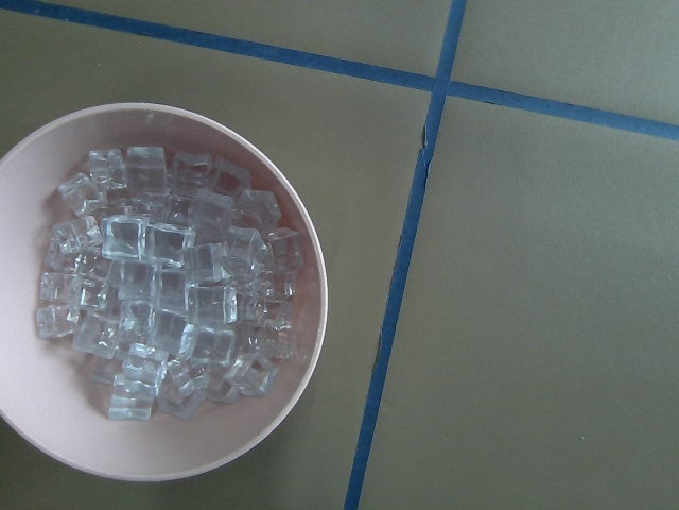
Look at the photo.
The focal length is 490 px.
Q: Can you tell how far the ice seen at (79, 191) is from the camera?
A: About 11.8 inches.
Q: Depth of the pink bowl seen at (50, 403) from the viewer?
A: About 11.5 inches.
Q: What's the minimum gripper opening that fits around the ice seen at (79, 191)?
A: About 0.9 inches.
Q: What's the distance between the ice seen at (79, 191) and the pink bowl seen at (50, 403)?
A: About 5.0 inches.
